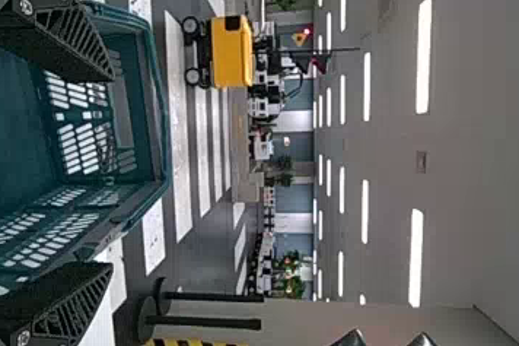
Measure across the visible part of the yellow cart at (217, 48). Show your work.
Physical span ≈ 69.9 cm
Opposite edges: (217, 18), (217, 86)
Span in pixels = 86 - 18 = 68 px
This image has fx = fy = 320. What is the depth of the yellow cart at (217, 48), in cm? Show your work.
Depth = focal length × physical span / span in pixels = 320 × 69.9 / 68 = 328.9 cm
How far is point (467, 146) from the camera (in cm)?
280.6
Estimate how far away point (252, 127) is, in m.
9.60
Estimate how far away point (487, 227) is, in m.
2.53
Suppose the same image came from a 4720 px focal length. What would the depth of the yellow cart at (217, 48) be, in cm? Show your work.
Depth = focal length × physical span / span in pixels = 4720 × 69.9 / 68 = 4851.9 cm
